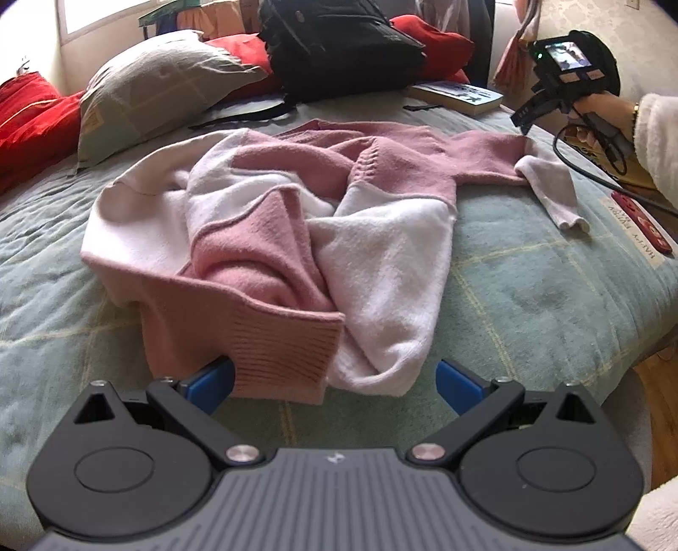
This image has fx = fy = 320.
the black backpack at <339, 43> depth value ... 48.9 centimeters
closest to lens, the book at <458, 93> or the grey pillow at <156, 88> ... the grey pillow
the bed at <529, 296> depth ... 23.9 centimeters
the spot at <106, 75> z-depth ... 51.3 centimeters
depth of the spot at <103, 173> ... 43.7 centimeters
